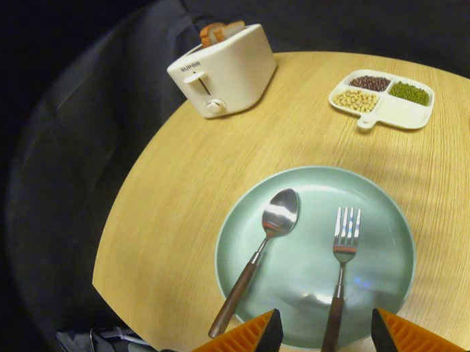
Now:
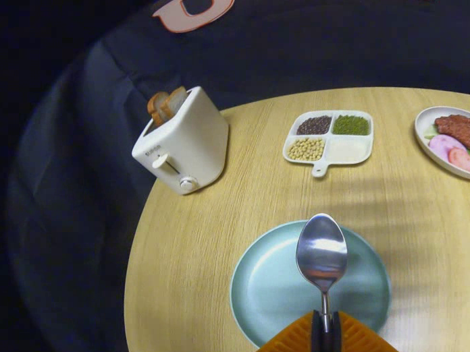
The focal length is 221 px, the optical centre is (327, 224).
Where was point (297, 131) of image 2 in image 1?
[350, 82]
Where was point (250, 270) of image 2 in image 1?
[252, 210]
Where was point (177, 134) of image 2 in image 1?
[222, 56]
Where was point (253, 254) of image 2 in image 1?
[262, 192]
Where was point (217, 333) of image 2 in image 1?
[189, 277]
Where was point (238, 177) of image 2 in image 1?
[271, 111]
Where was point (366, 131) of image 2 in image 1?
[425, 102]
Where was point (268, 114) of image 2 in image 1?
[325, 63]
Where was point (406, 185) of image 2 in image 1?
[455, 167]
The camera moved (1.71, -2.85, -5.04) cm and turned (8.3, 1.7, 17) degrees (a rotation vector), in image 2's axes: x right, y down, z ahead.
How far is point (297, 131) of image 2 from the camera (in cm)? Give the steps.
In image 1: (350, 82)
Lens distortion: too large to triangulate
Depth by eye ≈ 42.3 cm
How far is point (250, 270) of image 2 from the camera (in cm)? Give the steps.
In image 1: (252, 210)
Lens distortion: too large to triangulate
Depth by eye ≈ 29.1 cm
